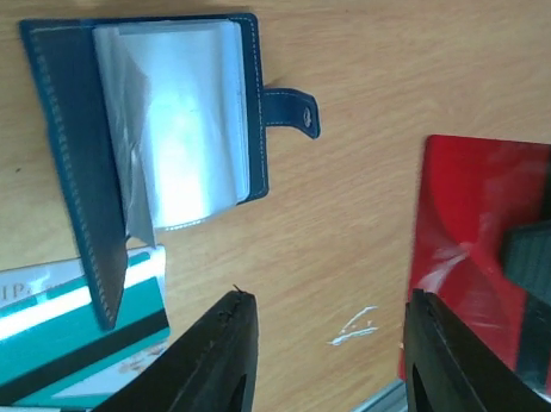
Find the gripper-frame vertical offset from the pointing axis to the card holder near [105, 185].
2.2 centimeters down.

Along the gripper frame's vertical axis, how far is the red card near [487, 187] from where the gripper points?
0.1 centimeters up.

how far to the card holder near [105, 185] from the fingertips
13.0 centimeters.

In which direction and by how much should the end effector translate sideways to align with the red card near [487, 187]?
4.6 centimeters to the right.

